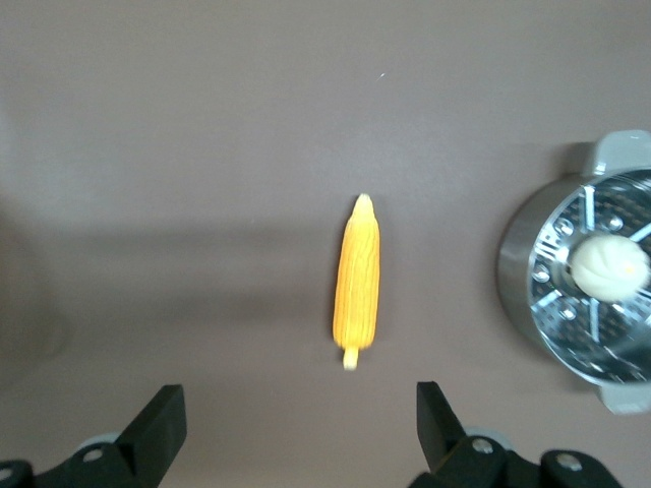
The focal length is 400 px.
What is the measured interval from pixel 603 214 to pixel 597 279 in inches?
3.28

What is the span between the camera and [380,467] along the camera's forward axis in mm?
507

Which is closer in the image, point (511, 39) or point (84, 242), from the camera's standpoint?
point (511, 39)

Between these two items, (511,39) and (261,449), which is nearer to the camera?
(511,39)

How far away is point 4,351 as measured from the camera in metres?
0.485

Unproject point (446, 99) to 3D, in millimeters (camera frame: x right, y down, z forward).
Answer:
(135, -168, 448)

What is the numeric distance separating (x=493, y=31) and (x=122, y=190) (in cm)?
46.4

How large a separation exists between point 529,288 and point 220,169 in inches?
14.25

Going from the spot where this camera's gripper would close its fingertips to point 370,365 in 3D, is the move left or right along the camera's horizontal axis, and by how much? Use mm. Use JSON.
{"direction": "right", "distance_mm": 64}

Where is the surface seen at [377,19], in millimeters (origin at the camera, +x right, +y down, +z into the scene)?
(56, -253, 437)

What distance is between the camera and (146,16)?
436 mm

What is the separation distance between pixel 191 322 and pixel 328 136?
0.278m

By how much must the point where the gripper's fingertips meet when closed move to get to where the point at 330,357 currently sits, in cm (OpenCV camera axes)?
(1.3, 7.9, 32.4)

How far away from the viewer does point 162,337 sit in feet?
1.585

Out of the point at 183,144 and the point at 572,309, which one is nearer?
the point at 183,144

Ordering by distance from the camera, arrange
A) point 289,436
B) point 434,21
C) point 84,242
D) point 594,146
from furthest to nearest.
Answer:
point 289,436 → point 84,242 → point 434,21 → point 594,146

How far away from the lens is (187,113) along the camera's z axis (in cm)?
44.9

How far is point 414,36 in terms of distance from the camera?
0.439 metres

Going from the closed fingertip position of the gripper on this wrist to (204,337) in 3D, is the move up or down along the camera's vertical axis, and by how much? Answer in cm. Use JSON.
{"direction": "down", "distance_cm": 5.3}

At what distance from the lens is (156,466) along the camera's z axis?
0.125 m

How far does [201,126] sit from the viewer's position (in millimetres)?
451

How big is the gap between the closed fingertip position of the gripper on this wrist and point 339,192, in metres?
0.323

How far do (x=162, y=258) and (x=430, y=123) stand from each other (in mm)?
354

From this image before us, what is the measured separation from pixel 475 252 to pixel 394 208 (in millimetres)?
112

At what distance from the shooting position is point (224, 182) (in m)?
0.459

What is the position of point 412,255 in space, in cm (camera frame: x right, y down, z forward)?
(10.1, 1.2, 47.2)

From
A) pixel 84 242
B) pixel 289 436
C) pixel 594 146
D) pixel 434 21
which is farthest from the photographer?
pixel 289 436
